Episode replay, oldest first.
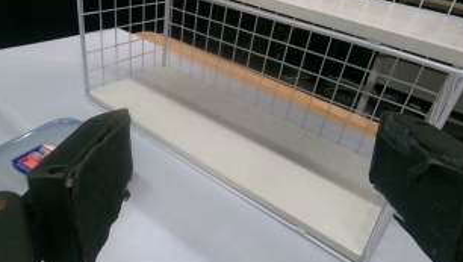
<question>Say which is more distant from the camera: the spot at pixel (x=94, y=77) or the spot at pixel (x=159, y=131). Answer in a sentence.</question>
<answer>Out of the spot at pixel (x=94, y=77) and the spot at pixel (x=159, y=131), the one further from the camera is the spot at pixel (x=94, y=77).</answer>
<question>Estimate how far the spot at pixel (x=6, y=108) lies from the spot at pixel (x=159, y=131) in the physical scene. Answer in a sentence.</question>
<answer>A straight line from the spot at pixel (x=159, y=131) to the spot at pixel (x=6, y=108) would be 20.7 cm long.</answer>
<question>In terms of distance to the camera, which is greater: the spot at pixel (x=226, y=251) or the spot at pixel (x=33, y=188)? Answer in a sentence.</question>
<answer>For the spot at pixel (x=226, y=251) versus the spot at pixel (x=33, y=188), the deeper object is the spot at pixel (x=226, y=251).</answer>
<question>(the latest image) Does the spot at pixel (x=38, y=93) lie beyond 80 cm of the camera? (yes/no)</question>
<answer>no</answer>
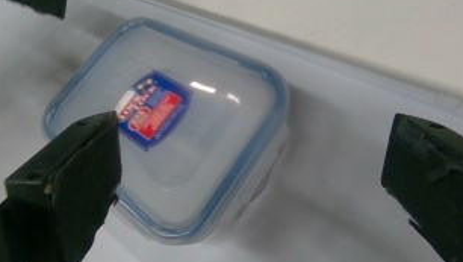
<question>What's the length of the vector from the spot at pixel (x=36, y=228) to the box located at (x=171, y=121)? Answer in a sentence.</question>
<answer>The real-world distance between the spot at pixel (x=36, y=228) and the box located at (x=171, y=121) is approximately 10.0 cm.</answer>
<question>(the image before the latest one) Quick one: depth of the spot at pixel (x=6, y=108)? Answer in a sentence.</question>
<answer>The z-distance from the camera to the spot at pixel (x=6, y=108) is 41.5 cm.</answer>
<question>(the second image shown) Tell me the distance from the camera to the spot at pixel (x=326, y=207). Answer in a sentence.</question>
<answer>Looking through the camera, the spot at pixel (x=326, y=207) is about 17.0 cm away.</answer>
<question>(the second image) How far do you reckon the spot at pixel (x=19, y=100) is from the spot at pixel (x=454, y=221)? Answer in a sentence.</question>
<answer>The spot at pixel (x=454, y=221) lies at a distance from the spot at pixel (x=19, y=100) of about 30.6 cm.</answer>
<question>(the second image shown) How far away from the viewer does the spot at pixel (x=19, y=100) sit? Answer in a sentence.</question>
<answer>The estimated depth of the spot at pixel (x=19, y=100) from the camera is 27.1 cm.</answer>
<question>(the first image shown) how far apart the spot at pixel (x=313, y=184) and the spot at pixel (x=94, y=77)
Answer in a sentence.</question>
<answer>In the real scene, the spot at pixel (x=313, y=184) and the spot at pixel (x=94, y=77) are separated by 37.5 cm, point to point.</answer>
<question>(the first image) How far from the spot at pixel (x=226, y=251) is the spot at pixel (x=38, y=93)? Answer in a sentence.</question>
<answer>The spot at pixel (x=38, y=93) and the spot at pixel (x=226, y=251) sit about 35.4 cm from each other.</answer>
